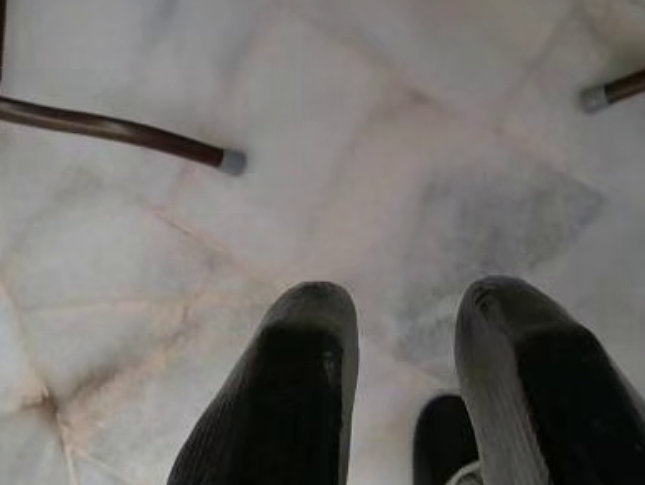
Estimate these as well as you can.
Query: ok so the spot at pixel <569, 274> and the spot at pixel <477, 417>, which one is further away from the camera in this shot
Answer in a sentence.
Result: Between the spot at pixel <477, 417> and the spot at pixel <569, 274>, the one that lies farther from the camera is the spot at pixel <569, 274>.
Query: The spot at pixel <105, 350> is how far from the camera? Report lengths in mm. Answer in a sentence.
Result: From where the picture was taken, the spot at pixel <105, 350> is about 709 millimeters away.
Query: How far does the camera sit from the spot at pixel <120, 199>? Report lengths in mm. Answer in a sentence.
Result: The z-distance from the camera to the spot at pixel <120, 199> is 746 millimeters.
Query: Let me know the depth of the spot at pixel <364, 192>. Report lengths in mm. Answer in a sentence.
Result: The photo places the spot at pixel <364, 192> at a depth of 714 millimeters.
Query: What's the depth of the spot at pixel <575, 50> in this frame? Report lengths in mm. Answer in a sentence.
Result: The range from the camera to the spot at pixel <575, 50> is 735 millimeters.
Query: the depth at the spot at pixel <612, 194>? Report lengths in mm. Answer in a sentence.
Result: The spot at pixel <612, 194> is at a depth of 686 millimeters.
